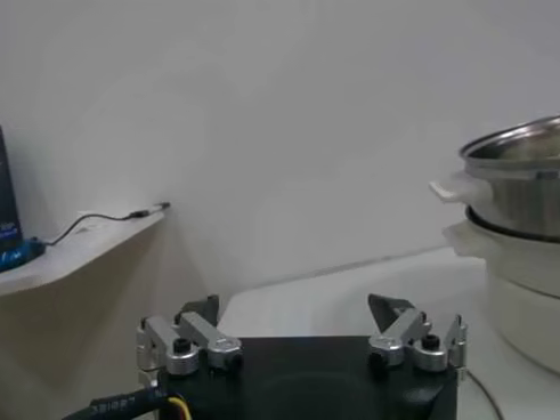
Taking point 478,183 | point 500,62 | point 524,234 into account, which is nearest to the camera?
point 524,234

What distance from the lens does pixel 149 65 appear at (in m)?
0.712

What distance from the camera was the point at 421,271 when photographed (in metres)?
0.655

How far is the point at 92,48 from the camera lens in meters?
0.717

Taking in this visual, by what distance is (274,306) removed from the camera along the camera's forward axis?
2.202 ft

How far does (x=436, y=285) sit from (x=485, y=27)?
1.438 feet

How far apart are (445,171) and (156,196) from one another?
1.856 ft

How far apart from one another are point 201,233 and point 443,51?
1.845 ft

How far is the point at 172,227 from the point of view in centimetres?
77.9

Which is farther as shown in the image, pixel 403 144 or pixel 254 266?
pixel 254 266

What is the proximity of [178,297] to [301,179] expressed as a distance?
14.66 inches

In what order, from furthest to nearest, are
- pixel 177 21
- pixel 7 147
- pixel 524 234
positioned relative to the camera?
pixel 7 147
pixel 177 21
pixel 524 234

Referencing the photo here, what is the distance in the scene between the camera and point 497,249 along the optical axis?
1.223ft

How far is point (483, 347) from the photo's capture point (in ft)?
1.405

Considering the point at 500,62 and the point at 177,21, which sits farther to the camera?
the point at 177,21

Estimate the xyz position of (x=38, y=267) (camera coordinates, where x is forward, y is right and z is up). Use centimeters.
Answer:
(49.7, -32.7, -7.8)

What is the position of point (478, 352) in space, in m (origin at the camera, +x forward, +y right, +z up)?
(0.422, 0.225, -0.161)

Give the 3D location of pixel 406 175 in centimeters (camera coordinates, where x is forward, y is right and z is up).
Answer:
(70.4, 23.6, 6.5)

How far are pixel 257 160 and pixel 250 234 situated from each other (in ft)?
0.495

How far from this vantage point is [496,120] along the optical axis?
663 millimetres

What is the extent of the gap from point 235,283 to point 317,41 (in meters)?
0.498

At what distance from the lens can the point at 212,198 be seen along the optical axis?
0.755 meters

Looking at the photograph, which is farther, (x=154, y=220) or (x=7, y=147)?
(x=7, y=147)
